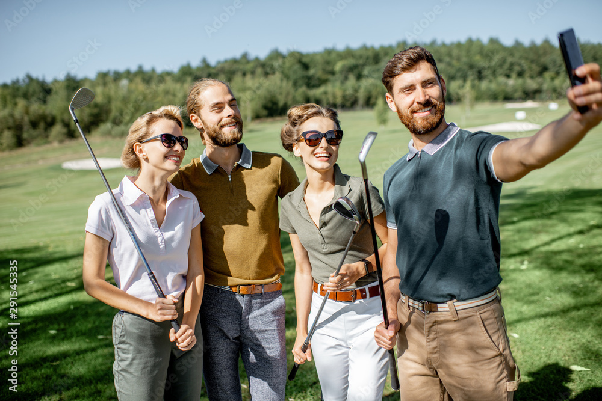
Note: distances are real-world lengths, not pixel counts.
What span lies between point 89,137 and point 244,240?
46.6 meters

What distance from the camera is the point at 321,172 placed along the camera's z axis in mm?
3098

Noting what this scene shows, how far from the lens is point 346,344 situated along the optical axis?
3004 millimetres

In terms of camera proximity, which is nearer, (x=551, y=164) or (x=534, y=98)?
(x=551, y=164)

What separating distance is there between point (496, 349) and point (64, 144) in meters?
47.3

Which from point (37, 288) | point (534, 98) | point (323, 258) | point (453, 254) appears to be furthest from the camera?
point (534, 98)

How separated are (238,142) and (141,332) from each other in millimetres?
1508

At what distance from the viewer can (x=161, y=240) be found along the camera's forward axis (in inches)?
111

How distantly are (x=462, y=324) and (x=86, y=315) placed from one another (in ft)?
18.2

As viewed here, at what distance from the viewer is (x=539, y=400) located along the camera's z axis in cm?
399

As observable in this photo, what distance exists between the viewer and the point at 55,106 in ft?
150

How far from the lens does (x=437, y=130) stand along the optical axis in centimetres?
254

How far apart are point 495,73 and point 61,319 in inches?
3373

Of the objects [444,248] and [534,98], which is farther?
[534,98]

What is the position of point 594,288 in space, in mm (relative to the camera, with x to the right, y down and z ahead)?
(4120, 1242, 6184)

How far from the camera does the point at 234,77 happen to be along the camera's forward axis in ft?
258

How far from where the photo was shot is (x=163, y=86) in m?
56.6

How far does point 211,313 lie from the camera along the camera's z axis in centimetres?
327

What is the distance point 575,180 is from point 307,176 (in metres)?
14.7

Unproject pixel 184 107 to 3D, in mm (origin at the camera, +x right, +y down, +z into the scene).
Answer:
(-1014, -813, 3836)

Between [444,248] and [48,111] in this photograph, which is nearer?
[444,248]

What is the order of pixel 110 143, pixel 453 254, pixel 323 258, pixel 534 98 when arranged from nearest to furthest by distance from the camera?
pixel 453 254 < pixel 323 258 < pixel 110 143 < pixel 534 98

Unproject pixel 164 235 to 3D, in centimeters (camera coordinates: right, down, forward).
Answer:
(-88, 23, 285)
